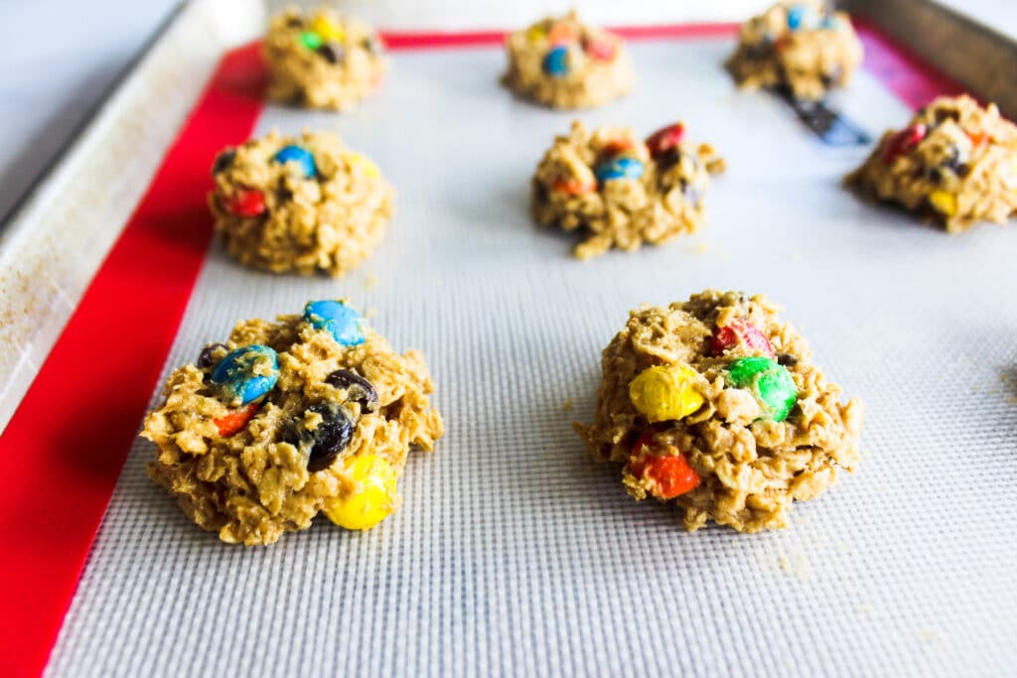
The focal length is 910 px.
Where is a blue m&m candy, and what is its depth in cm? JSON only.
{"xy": [246, 374], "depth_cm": 17.1}
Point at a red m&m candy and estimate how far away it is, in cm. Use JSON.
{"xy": [661, 470], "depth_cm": 16.4}
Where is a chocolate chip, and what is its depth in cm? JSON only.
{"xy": [322, 435], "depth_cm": 16.4}
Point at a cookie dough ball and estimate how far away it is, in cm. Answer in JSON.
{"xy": [292, 426], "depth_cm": 16.6}
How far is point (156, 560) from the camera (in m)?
0.17
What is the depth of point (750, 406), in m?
0.16
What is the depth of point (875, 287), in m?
0.22
